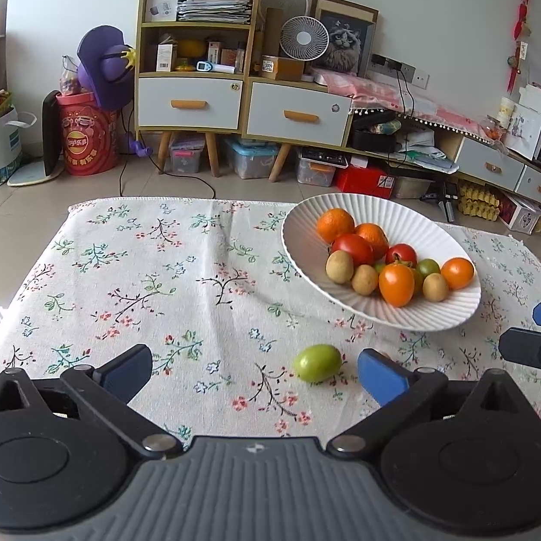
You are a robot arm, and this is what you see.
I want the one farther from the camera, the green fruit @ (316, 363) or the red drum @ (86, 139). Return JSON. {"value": "red drum"}
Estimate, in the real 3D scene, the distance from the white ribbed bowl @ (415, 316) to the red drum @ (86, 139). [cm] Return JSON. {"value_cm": 125.6}
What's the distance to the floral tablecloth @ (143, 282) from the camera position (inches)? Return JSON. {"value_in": 11.1}
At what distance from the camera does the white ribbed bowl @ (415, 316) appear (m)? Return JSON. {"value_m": 0.244}
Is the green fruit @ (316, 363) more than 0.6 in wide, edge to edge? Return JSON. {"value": true}
